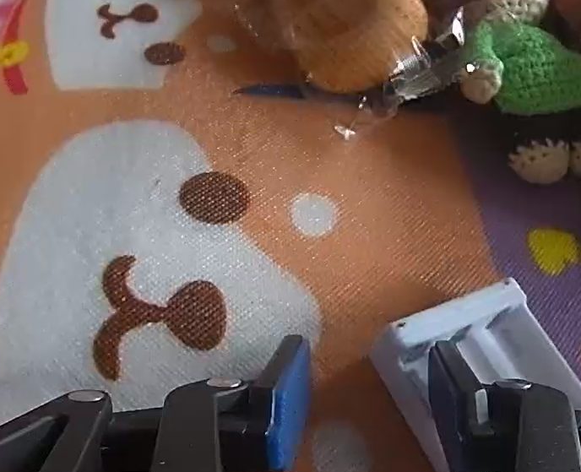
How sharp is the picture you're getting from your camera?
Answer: It's somewhat soft and grainy, though the main shapes are still clear.
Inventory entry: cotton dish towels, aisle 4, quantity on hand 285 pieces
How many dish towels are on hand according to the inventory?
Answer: 285 pieces
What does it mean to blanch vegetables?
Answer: Boil them briefly, then cool them in ice water.
How long would a straight line from the wrapped brown snack located at (352,18) to the crochet doll located at (522,18) be (metres)? Number only.
Answer: 0.074
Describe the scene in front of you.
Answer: I'm looking down at a cloth printed with white cartoon animal faces on an orange-brown background, with a purple area to the right. A brown item in clear plastic wrap and a crocheted figure in green lie at the top, and a pale open tray or frame sits at the lower right. Dark gripper parts show along the bottom edge.
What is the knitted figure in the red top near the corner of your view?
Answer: Its top is green, not red; it looks like a crocheted doll.
